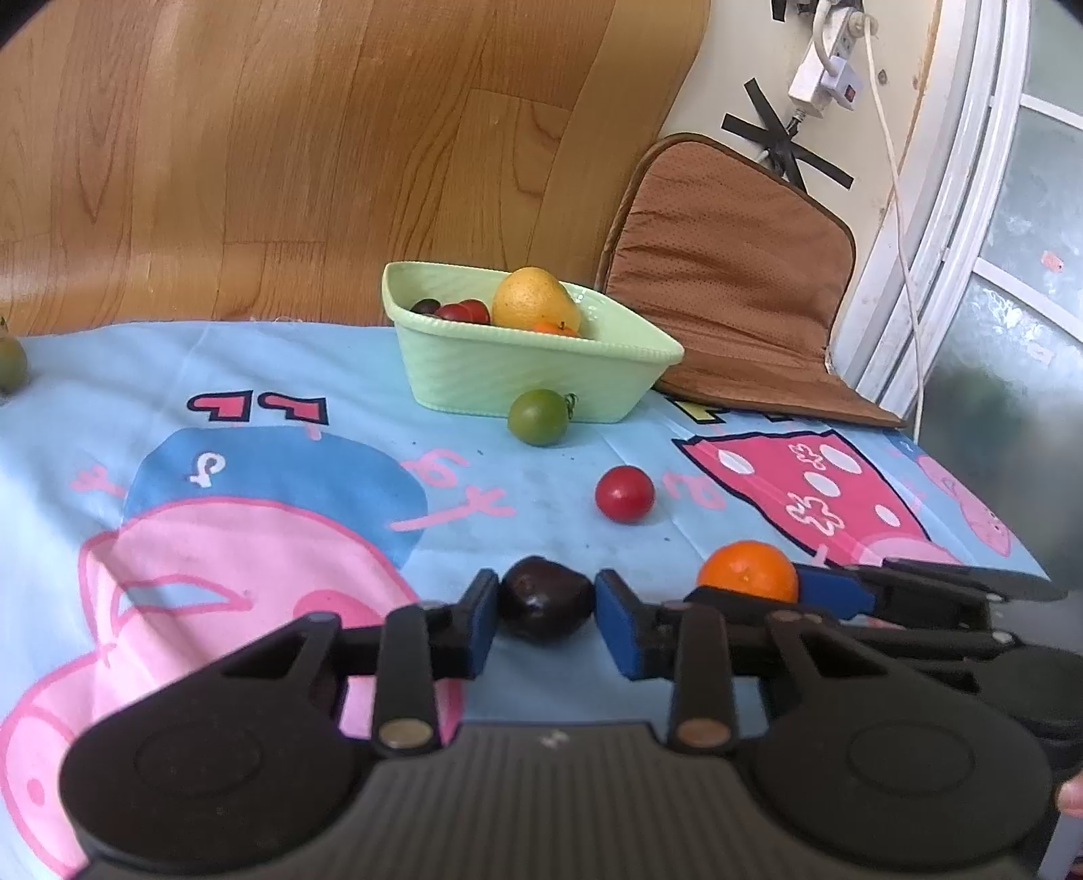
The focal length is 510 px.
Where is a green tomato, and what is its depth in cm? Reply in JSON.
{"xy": [539, 413], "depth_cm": 24.5}
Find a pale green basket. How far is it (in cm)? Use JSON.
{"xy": [460, 367], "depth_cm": 24.0}
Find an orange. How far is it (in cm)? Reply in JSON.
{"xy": [746, 566], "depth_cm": 16.6}
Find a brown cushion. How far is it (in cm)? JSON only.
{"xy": [723, 254], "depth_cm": 45.9}
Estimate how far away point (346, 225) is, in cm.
34.2
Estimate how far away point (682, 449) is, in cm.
29.2
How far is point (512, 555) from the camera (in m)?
0.19
